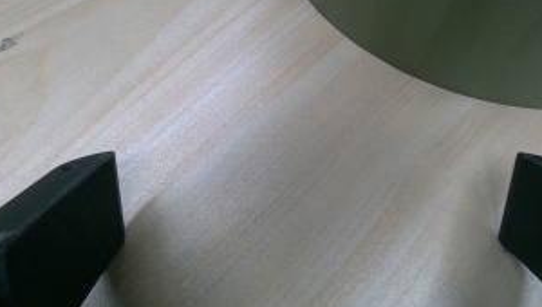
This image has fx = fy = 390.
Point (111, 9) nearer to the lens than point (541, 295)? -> Nope.
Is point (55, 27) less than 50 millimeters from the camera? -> Nope.
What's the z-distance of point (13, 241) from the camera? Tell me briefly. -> 54 millimeters from the camera.
